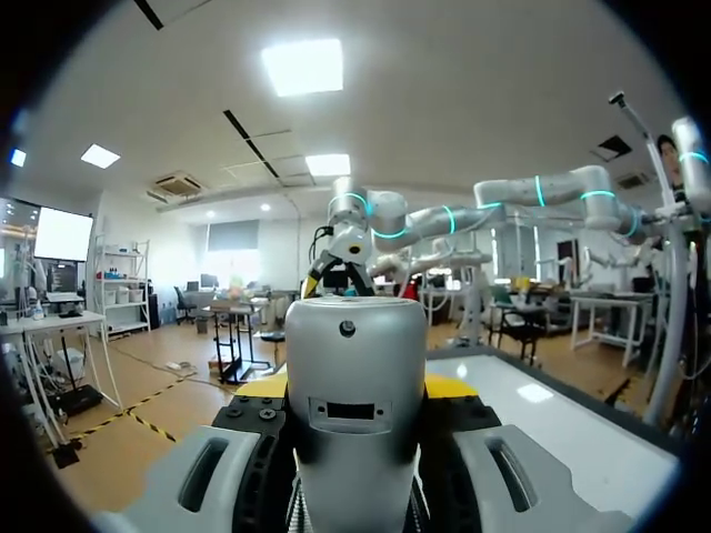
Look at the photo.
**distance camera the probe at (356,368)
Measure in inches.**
approximately 2.7 inches

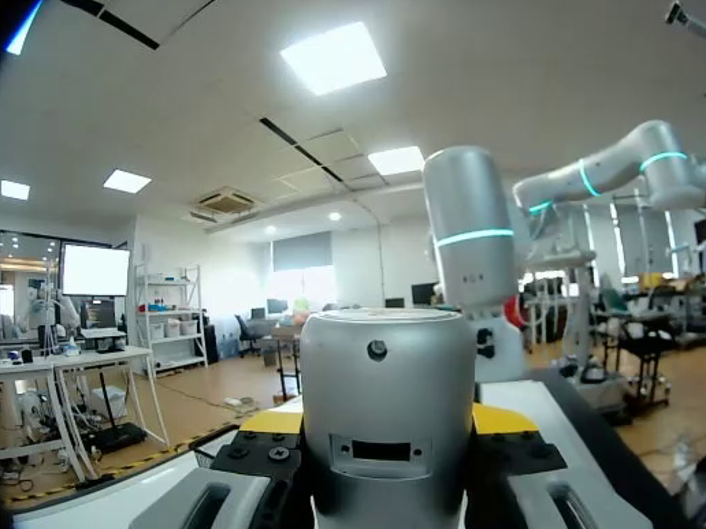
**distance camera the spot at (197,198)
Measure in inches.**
approximately 152.3 inches

